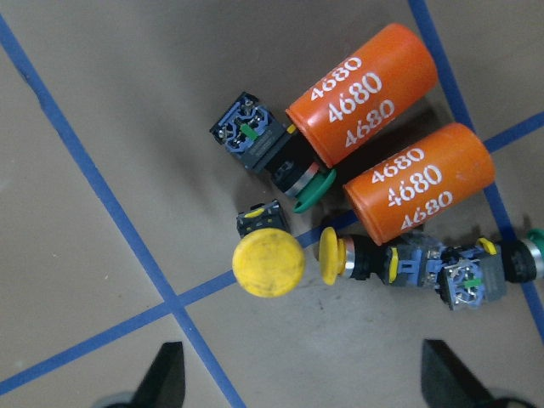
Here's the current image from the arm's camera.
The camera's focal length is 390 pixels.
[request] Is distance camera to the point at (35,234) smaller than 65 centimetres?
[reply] yes
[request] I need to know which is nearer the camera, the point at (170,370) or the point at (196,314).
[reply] point at (170,370)
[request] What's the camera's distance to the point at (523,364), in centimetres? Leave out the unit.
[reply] 31.1
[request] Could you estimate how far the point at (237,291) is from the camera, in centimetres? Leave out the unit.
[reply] 28.9
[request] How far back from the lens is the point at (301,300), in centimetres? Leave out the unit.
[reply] 29.2
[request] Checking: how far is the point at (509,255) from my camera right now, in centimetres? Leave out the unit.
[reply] 26.4
